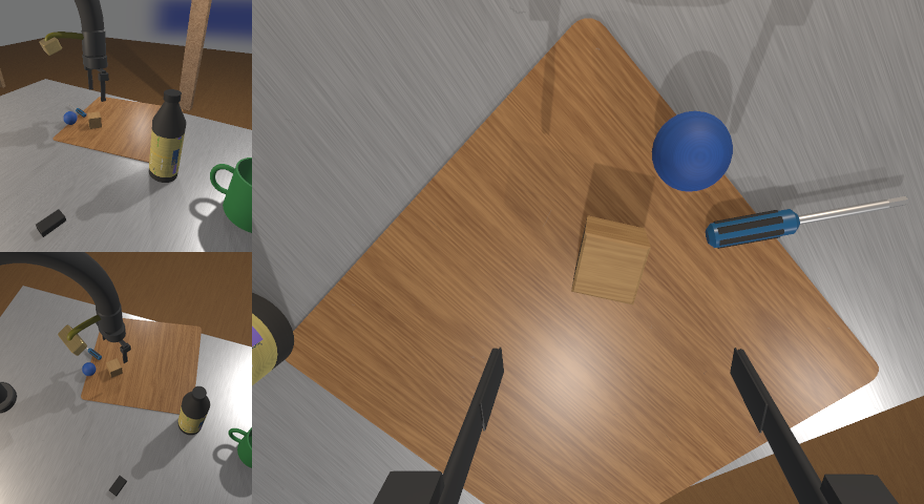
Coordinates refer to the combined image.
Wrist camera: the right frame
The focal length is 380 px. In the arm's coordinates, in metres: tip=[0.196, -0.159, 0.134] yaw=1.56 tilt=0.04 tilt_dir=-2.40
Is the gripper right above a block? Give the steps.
Block: at (610, 260)
Where the gripper would land: (614, 294)
Error right in the picture ≈ -0.002 m
Error up in the picture ≈ 0.020 m
Picture right, in the arm's axes = (cos(yaw), sin(yaw)) = (cos(1.56), sin(1.56)) = (0.011, 1.000)
Picture up, in the arm's axes = (-sin(yaw), cos(yaw)) = (-1.000, 0.011)
Move = error right × picture right + error up × picture up = -0.002 × (0.011, 1.000) + 0.020 × (-1.000, 0.011) = (-0.020, -0.002) m
Goal = tip + move = (0.196, -0.159) + (-0.020, -0.002) = (0.176, -0.161) m
Length of the move = √((-0.020)² + (-0.002)²) = 0.02010 m
Lined up (within 0.02 m)? 0.02010 ≥ 0.02, so no
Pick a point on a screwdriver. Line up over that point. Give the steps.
Screwdriver: at (781, 223)
Where the gripper would land: (614, 294)
Error right in the picture ≈ 0.093 m
Error up in the picture ≈ 0.035 m
Picture right, in the arm's axes = (cos(yaw), sin(yaw)) = (cos(1.56), sin(1.56)) = (0.011, 1.000)
Picture up, in the arm's axes = (-sin(yaw), cos(yaw)) = (-1.000, 0.011)
Move = error right × picture right + error up × picture up = 0.093 × (0.011, 1.000) + 0.035 × (-1.000, 0.011) = (-0.034, 0.093) m
Goal = tip + move = (0.196, -0.159) + (-0.034, 0.093) = (0.162, -0.066) m
Length of the move = √((-0.034)² + 0.093²) = 0.099 m
Lined up before moving (within 0.02 m)? 0.099 ≥ 0.02, so no
